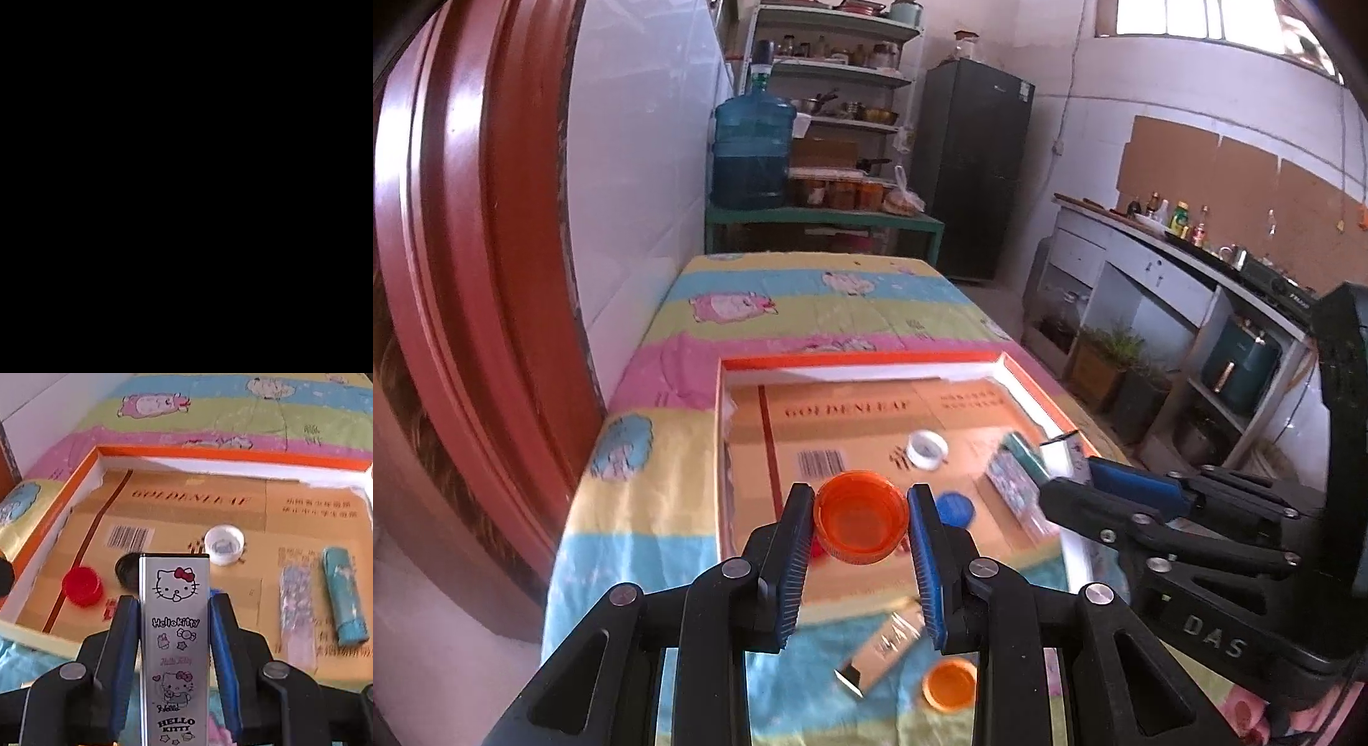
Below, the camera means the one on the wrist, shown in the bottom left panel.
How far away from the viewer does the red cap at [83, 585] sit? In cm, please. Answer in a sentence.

I'd say 24.9 centimetres.

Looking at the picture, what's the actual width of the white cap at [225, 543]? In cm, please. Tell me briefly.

Best guess: 3.2 centimetres.

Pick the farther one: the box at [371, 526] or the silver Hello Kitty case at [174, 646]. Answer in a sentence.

The more distant is the box.

